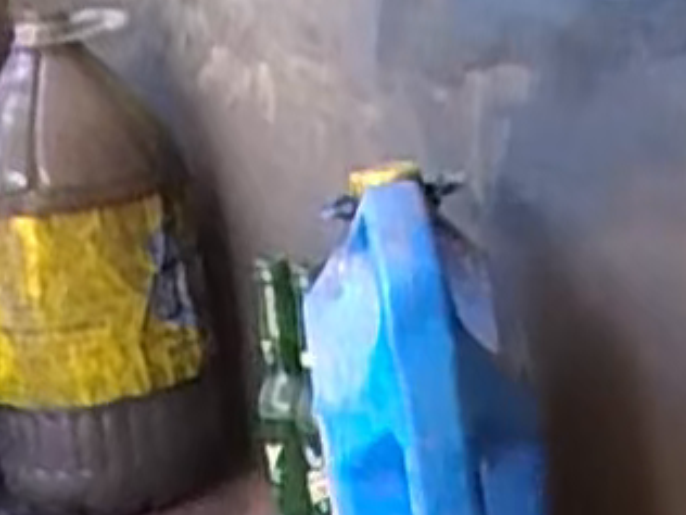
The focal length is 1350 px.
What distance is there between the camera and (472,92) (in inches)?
34.17

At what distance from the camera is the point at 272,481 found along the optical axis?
1088mm

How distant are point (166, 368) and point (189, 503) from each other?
0.374 ft

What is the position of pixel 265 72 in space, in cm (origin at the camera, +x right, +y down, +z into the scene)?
(-6.1, -14.7, 109.4)

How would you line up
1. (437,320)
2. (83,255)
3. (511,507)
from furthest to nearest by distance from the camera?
(83,255), (511,507), (437,320)

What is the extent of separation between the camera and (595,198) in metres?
0.814

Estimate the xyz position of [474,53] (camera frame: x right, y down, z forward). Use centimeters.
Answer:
(7.8, -12.0, 80.0)

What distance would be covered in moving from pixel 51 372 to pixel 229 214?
0.196 meters

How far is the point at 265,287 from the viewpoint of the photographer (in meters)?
1.049

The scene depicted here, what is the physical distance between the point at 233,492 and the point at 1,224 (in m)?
0.283

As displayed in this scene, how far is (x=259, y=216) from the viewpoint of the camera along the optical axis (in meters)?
1.079

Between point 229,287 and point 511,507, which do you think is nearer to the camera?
point 511,507

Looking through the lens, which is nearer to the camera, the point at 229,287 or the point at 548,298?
the point at 548,298

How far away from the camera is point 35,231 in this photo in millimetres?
1090

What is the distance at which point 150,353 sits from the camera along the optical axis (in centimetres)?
114.0

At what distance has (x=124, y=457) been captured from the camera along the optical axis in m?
1.150

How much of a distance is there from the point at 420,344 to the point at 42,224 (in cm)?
50.8

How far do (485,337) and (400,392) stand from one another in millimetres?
66

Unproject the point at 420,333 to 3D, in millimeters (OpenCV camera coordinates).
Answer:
(38, 37, 664)

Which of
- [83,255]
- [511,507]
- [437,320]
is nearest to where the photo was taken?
[437,320]

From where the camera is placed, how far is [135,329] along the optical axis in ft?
3.711

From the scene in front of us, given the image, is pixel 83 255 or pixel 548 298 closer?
pixel 548 298

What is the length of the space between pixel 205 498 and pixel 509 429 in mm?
482
